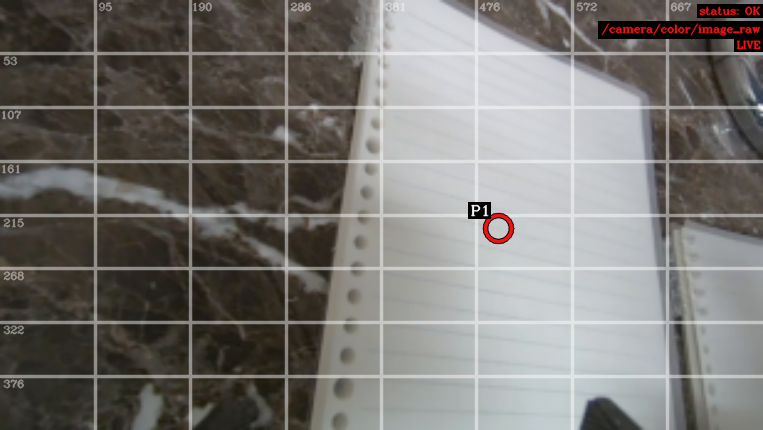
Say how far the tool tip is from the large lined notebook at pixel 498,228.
around 104 mm

